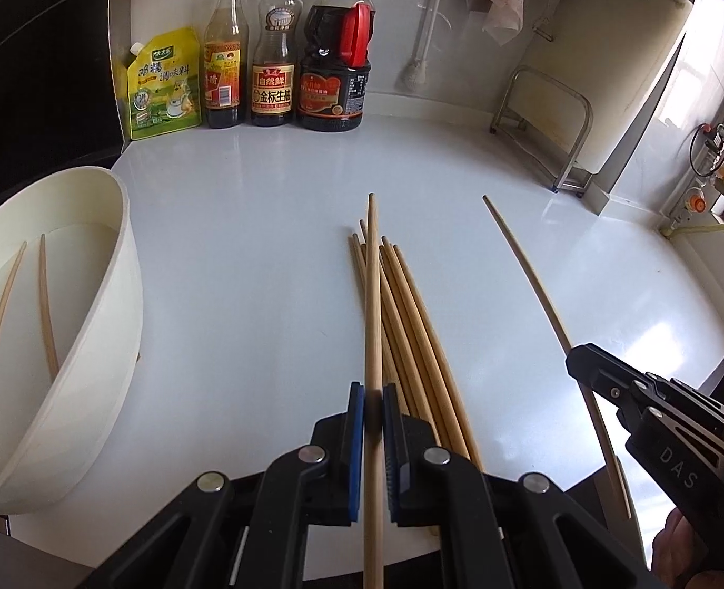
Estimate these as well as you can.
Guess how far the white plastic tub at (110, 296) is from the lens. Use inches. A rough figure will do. 5 in.
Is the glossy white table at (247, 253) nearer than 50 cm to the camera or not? Yes.
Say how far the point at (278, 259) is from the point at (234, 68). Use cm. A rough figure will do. 32 cm.
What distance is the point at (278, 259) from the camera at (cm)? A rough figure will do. 25 cm.
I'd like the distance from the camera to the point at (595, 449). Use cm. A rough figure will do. 18 cm.
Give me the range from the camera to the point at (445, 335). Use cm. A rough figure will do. 23 cm.
